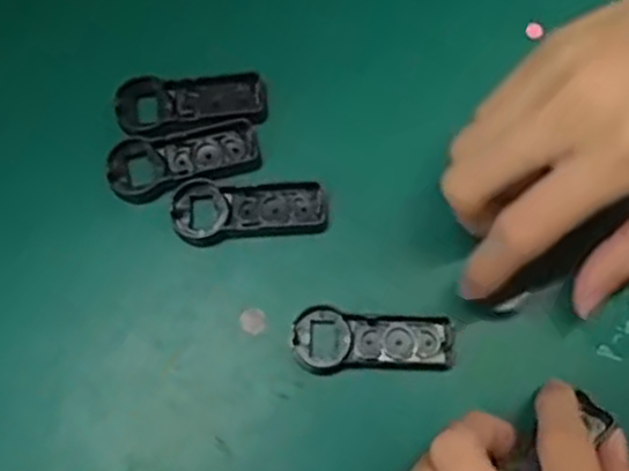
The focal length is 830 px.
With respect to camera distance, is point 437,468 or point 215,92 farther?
point 215,92

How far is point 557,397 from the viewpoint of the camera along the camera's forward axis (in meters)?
0.263

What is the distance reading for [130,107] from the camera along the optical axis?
1.019 ft

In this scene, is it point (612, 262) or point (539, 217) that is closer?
point (539, 217)

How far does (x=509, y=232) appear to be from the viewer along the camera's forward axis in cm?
24.4

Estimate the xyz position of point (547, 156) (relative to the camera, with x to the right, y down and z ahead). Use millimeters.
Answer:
(68, -23, 244)

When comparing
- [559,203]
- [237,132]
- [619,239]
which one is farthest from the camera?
[237,132]

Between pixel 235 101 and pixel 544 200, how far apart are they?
12.9cm

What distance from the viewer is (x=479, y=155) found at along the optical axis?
255 mm

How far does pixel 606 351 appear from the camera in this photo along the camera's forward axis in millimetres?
285

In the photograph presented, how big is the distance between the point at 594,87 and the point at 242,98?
132mm

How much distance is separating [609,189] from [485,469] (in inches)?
3.40

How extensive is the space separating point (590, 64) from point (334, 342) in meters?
0.122

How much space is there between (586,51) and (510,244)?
61 millimetres

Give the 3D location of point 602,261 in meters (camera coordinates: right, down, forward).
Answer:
(0.093, 0.008, 0.270)

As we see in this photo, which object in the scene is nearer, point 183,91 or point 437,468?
point 437,468

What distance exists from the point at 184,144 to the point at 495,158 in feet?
0.385

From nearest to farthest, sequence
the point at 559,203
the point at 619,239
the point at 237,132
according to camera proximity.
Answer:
1. the point at 559,203
2. the point at 619,239
3. the point at 237,132

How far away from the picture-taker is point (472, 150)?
0.258m

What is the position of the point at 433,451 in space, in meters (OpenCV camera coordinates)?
(0.034, 0.063, 0.242)

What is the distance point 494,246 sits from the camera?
0.817 ft

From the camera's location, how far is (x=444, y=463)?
239 mm

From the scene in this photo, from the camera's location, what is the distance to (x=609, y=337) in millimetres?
289
